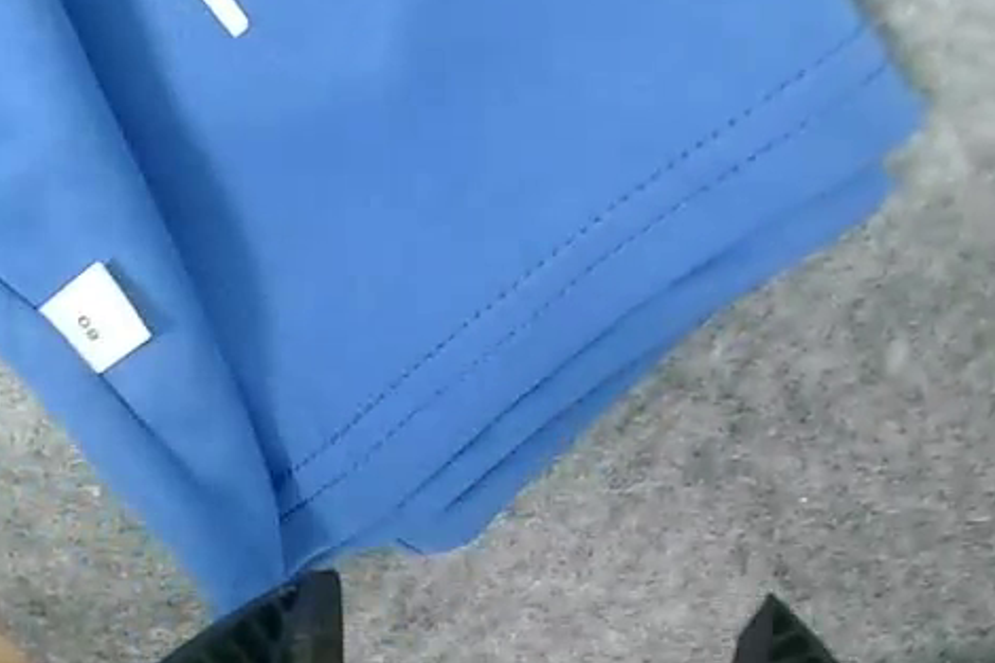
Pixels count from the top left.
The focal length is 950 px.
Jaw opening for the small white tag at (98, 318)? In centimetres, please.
1.7 cm.
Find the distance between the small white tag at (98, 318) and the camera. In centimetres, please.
17.5 cm.
